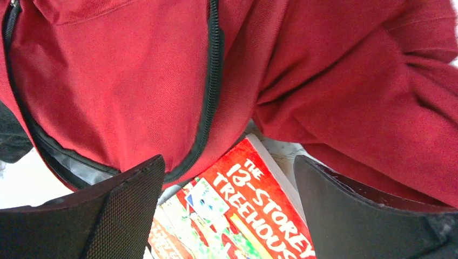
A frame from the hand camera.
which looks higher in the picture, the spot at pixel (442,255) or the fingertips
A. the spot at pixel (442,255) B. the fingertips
B. the fingertips
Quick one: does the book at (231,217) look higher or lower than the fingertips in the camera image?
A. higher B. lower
B. lower
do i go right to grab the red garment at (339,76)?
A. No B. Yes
B. Yes
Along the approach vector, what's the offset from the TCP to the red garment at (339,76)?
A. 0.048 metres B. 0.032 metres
A. 0.048 metres
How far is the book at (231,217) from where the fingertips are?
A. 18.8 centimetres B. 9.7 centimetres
B. 9.7 centimetres
